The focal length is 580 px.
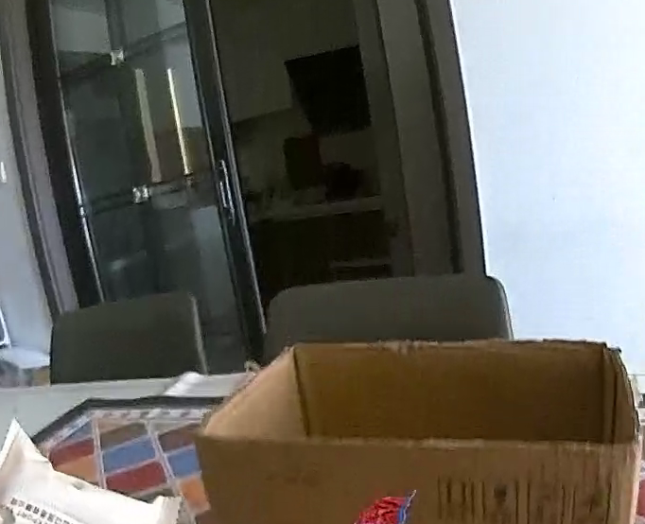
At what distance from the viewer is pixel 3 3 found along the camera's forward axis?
6.087 ft

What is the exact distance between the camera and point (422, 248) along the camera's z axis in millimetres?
1727

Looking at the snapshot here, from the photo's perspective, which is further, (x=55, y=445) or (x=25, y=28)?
(x=25, y=28)

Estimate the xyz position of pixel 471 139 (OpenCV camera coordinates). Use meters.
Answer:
(0.360, -0.319, 1.411)

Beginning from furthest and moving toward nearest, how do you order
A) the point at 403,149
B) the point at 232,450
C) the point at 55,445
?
the point at 403,149 > the point at 55,445 > the point at 232,450

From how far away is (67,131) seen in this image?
1978mm

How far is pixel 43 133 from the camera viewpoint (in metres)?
2.00

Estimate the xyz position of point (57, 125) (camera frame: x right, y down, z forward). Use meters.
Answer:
(-0.960, -0.560, 1.979)

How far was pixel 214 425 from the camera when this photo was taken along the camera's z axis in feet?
1.04

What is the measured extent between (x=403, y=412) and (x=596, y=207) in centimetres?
115.1

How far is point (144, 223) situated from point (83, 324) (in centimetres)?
89.3

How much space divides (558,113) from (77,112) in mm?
1585

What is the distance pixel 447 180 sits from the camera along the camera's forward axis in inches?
60.49

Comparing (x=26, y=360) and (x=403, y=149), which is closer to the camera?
(x=403, y=149)

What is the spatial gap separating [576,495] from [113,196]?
1.99 meters

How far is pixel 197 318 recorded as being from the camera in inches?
41.51

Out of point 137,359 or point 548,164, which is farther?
point 548,164

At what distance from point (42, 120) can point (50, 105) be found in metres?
0.07

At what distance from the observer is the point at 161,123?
6.113 feet

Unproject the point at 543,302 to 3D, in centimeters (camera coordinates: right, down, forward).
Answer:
(56.3, 8.3, 142.7)

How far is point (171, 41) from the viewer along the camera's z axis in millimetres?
1784

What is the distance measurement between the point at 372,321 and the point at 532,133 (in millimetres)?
797

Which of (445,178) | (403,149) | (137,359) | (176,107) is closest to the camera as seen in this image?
(137,359)
